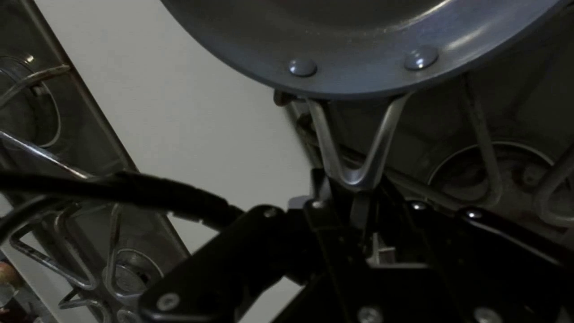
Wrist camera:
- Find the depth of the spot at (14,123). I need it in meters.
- 0.325 meters
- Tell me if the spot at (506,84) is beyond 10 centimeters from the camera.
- yes
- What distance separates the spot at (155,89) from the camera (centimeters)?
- 27.8 centimeters
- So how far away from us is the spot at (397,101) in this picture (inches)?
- 5.4 inches
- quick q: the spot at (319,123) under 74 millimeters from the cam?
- no
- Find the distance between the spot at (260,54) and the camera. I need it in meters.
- 0.149 meters
